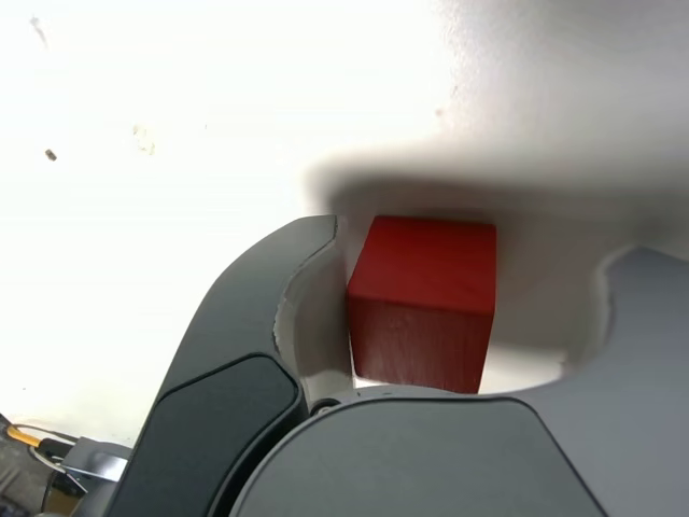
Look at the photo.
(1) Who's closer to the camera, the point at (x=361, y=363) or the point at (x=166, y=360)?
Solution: point at (x=361, y=363)
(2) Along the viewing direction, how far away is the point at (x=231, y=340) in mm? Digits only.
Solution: 78
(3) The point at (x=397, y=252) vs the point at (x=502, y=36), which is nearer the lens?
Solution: point at (x=502, y=36)
